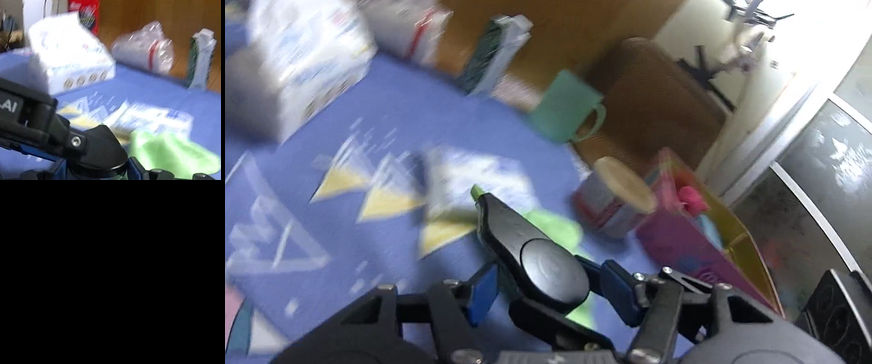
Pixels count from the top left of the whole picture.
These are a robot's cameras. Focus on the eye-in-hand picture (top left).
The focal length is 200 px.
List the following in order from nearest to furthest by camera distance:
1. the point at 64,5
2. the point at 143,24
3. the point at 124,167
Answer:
the point at 124,167, the point at 143,24, the point at 64,5

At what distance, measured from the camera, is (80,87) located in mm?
350

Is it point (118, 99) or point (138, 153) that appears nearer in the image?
point (138, 153)

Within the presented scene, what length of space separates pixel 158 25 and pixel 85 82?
279 millimetres

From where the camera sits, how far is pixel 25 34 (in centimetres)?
77.1

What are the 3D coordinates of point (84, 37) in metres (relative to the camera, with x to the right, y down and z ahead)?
(-0.050, -0.105, 0.388)

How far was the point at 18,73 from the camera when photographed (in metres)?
0.422

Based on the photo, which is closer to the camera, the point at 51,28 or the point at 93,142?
the point at 93,142

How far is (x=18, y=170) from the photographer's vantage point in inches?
6.61

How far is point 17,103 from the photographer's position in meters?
0.072

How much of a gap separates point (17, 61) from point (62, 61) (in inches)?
10.34

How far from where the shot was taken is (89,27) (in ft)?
1.791

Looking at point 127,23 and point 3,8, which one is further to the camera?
point 3,8

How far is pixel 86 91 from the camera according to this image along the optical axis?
13.48 inches

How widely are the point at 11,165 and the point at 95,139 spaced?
0.110 metres

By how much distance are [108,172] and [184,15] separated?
48.2 cm

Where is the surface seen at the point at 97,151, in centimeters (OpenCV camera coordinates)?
(-0.8, 3.7, 11.8)

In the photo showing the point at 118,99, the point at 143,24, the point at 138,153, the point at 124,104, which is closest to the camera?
the point at 138,153

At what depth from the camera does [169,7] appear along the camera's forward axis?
0.500m

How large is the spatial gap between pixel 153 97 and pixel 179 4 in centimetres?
29.5

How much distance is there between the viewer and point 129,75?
17.52 inches

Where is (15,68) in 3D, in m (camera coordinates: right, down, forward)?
(-0.229, -0.057, 0.452)

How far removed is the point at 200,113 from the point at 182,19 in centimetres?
29.6
